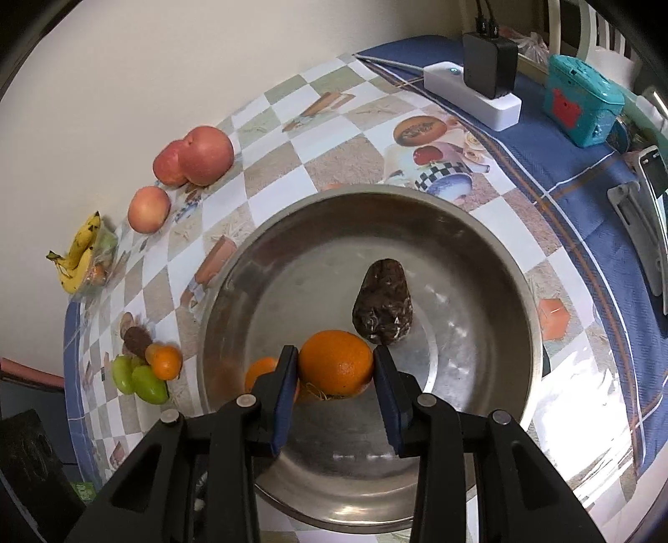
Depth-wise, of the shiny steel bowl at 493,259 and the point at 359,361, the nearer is the point at 359,361.
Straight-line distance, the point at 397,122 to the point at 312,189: 108 millimetres.
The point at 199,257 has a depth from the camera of 247 millimetres.
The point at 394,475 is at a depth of 134 millimetres.
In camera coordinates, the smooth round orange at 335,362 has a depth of 104 millimetres.
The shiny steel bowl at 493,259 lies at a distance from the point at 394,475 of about 151 millimetres.
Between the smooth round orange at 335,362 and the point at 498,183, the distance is 187 millimetres.
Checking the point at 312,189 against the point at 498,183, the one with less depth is the point at 498,183.
